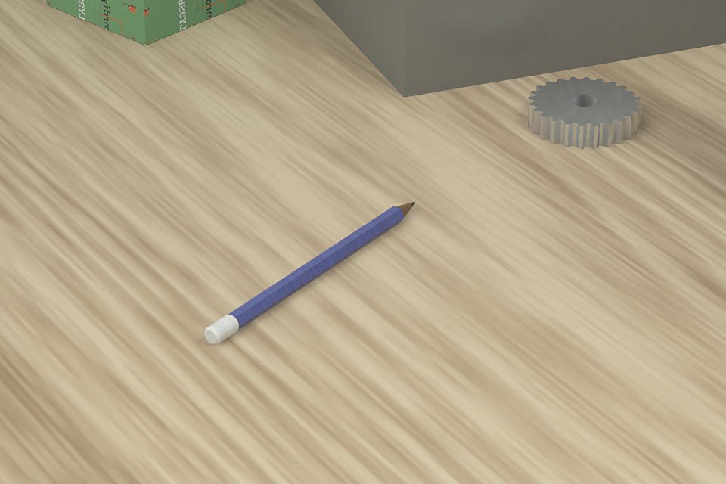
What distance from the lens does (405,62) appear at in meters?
1.08

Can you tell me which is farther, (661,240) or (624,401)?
(661,240)

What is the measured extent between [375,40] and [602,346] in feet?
0.86

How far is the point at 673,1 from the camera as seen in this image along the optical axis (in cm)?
112.4

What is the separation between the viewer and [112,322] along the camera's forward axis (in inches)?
36.14

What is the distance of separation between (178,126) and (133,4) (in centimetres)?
9.6

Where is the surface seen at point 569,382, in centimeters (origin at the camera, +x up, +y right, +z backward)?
(-5.2, 7.6, -88.2)

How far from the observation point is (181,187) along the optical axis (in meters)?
1.01

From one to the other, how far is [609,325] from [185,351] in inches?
6.41

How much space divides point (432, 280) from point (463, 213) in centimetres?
5.8

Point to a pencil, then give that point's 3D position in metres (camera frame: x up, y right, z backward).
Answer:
(305, 274), at (-0.013, -0.023, -0.939)

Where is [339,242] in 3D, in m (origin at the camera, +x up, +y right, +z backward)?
(0.000, -0.009, -0.959)

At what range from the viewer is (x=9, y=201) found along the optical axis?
1.00 meters

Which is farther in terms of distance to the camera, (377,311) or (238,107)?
(238,107)

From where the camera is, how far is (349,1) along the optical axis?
1.14 meters

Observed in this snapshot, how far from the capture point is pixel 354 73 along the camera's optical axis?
1.11 metres

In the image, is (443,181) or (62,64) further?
(62,64)

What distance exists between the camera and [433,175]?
102.6 cm
